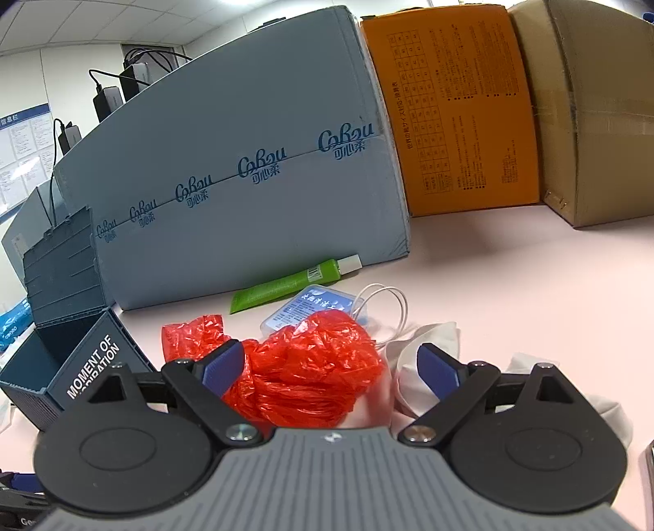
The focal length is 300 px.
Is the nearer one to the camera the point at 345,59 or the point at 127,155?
the point at 345,59

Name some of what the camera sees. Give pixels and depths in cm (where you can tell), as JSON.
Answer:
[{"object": "red bag", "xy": [303, 368], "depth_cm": 15.6}, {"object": "green tube", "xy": [286, 286], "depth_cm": 33.1}, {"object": "white cloth", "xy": [410, 381]}]

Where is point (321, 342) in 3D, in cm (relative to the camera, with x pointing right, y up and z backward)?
(-0.5, -3.9, -16.1)

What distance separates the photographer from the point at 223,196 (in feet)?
1.011

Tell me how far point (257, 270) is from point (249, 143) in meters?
0.149

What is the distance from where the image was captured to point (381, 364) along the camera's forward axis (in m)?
0.152

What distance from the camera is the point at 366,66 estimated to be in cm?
23.4

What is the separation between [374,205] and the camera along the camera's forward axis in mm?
303

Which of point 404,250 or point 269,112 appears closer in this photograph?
point 269,112

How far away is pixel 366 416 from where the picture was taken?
0.175 metres

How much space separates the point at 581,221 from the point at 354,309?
29.8 centimetres

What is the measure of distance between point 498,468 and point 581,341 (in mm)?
199

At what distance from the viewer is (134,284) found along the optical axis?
1.293ft

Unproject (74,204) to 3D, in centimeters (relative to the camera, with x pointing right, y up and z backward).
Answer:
(-38.8, 10.0, -33.1)

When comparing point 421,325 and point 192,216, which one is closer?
point 421,325

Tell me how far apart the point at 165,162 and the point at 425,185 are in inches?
13.09

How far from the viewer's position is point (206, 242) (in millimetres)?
340

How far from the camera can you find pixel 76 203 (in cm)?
32.9
